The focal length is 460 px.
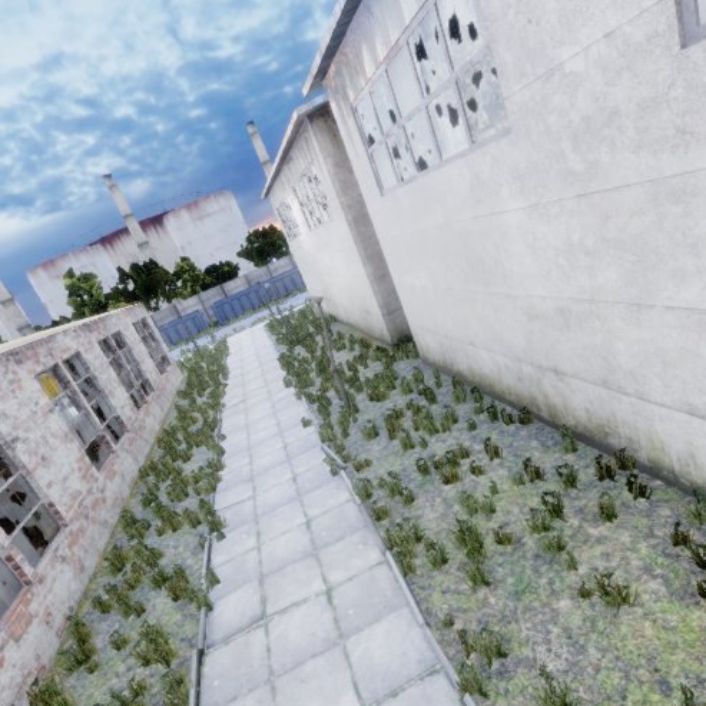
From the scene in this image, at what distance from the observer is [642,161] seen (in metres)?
4.71

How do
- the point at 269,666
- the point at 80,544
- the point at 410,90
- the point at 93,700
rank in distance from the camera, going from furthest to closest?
the point at 410,90, the point at 80,544, the point at 93,700, the point at 269,666

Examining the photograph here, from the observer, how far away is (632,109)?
461cm

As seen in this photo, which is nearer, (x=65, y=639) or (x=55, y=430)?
(x=65, y=639)

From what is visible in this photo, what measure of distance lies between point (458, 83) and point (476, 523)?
653 centimetres

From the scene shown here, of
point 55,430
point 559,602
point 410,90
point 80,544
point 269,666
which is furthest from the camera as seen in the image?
point 410,90

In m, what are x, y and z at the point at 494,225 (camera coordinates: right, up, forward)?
(2.24, 1.99, 7.53)

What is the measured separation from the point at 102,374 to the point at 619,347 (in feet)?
51.6

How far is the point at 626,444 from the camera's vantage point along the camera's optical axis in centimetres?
652

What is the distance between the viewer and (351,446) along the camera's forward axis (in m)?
10.8

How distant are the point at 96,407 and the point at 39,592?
40.4ft

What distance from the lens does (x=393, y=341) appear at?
655 inches

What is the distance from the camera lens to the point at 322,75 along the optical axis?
11.6 meters

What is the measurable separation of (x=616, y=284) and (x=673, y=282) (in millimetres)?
760

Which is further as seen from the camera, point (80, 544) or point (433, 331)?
point (433, 331)

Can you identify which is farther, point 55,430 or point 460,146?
point 460,146

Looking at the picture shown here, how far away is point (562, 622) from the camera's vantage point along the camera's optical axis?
484cm

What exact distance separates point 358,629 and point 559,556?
274cm

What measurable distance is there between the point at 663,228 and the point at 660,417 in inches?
95.0

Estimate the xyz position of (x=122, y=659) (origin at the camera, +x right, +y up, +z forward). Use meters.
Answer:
(-3.65, -4.85, 6.78)

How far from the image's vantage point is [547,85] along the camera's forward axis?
5.45m

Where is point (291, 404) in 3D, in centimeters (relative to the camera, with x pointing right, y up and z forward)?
(-210, -179, 1538)

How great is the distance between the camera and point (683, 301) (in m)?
4.86
